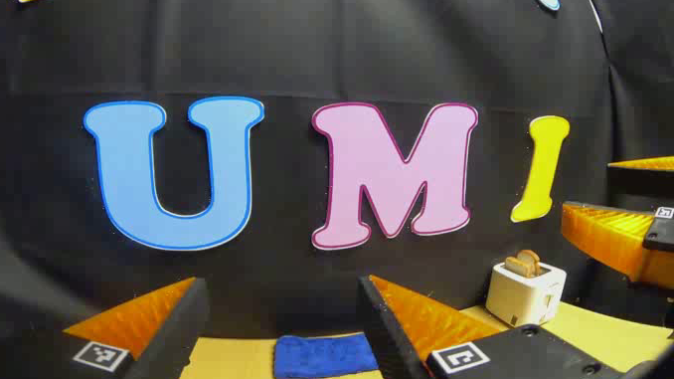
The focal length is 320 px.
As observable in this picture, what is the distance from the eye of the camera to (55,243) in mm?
457

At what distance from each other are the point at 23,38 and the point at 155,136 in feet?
1.362

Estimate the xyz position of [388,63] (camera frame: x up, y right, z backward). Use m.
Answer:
(0.262, 0.105, -0.544)

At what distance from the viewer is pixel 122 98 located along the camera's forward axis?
1.389ft

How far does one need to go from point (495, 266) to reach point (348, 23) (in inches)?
29.40

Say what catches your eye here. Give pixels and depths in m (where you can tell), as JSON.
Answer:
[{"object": "folded blue cloth", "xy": [325, 355], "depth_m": 0.644}, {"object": "white toaster", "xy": [525, 292]}]

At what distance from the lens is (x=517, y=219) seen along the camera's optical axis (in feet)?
2.288

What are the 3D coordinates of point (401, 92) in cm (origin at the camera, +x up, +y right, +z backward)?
(20.0, 12.6, -55.6)

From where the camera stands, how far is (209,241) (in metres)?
0.530

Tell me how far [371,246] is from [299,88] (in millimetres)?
372

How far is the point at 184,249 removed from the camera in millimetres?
518

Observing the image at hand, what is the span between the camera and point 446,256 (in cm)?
68.8

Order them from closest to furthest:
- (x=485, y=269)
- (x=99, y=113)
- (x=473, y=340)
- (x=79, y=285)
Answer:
(x=473, y=340) < (x=99, y=113) < (x=79, y=285) < (x=485, y=269)

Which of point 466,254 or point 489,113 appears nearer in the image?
point 489,113

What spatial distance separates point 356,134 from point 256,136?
0.571 feet

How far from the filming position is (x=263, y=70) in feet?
1.610

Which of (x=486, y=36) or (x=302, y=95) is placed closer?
(x=302, y=95)

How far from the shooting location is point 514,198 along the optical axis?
67.8cm
